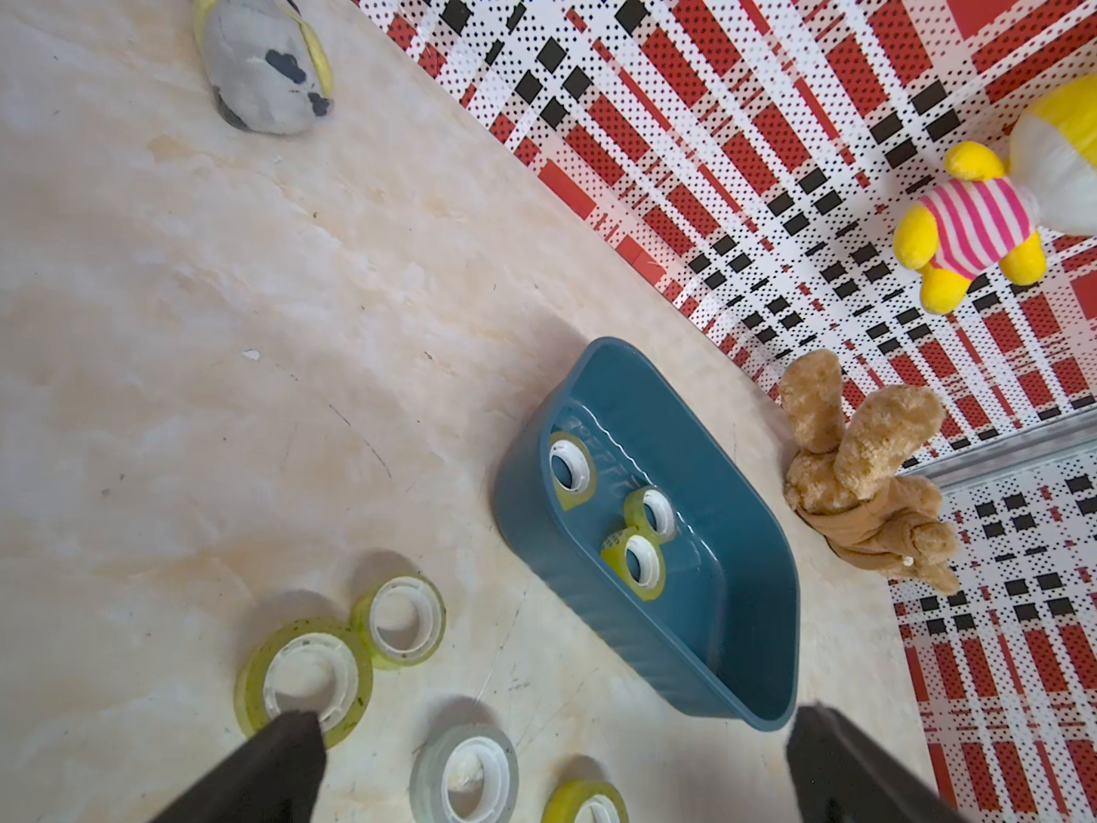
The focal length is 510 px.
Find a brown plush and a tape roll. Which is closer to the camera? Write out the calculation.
Brown plush: pixel (876, 511), depth ≈ 54.8 cm
Tape roll: pixel (307, 671), depth ≈ 21.6 cm
Compare the depths: 21.6 < 54.8
Answer: tape roll
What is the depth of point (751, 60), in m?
0.439
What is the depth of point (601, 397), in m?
0.386
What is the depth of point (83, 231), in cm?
21.9
